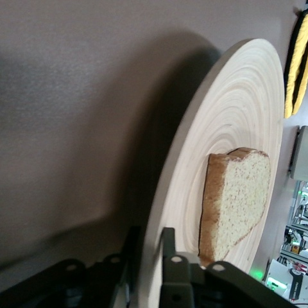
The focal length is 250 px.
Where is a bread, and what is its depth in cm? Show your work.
Position in the image: (237, 198)
Edges: (229, 252), (241, 147)
Span in the image = sqrt((241 - 229)^2 + (252 - 147)^2) = 106 px
Actual span: about 11.9 cm
Depth = focal length * actual span / span in the image = 250 * 11.9 / 106 = 28.1 cm
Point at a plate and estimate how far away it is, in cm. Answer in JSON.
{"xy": [241, 115], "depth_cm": 26.4}
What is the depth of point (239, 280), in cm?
10.2
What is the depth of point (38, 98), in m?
0.104
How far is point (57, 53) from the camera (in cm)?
10.7
